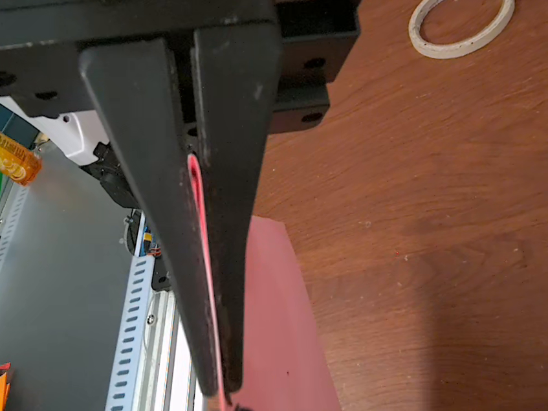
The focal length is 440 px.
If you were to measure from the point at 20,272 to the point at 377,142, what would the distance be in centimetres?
57.2

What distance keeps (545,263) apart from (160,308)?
348 millimetres

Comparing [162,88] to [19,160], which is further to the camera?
[19,160]

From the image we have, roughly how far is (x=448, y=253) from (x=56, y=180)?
643mm

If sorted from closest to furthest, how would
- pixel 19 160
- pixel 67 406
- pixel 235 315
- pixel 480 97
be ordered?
pixel 235 315
pixel 480 97
pixel 67 406
pixel 19 160

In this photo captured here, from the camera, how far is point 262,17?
0.109 metres

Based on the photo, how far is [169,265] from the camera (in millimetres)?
108

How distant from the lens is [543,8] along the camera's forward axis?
0.394 metres

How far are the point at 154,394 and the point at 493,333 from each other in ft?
0.980

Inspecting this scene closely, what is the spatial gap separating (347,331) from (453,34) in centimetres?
28.1

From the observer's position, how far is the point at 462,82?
1.321ft

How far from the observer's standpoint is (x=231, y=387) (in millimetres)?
98

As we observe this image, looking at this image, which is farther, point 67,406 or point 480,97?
point 67,406

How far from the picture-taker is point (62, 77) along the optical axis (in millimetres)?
112

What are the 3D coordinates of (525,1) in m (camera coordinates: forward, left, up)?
(0.407, -0.221, 0.170)

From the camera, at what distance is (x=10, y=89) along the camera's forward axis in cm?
11.3

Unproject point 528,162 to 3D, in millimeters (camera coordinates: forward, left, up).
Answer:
(343, -186, 30)

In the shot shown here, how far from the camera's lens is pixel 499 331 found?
0.998 ft

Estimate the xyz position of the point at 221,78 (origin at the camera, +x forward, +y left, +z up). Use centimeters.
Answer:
(10.6, 1.4, 2.9)

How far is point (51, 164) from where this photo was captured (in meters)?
0.767

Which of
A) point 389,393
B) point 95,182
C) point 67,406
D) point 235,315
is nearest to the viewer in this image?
point 235,315

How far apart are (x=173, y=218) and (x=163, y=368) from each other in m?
0.368

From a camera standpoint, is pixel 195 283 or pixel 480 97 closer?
pixel 195 283
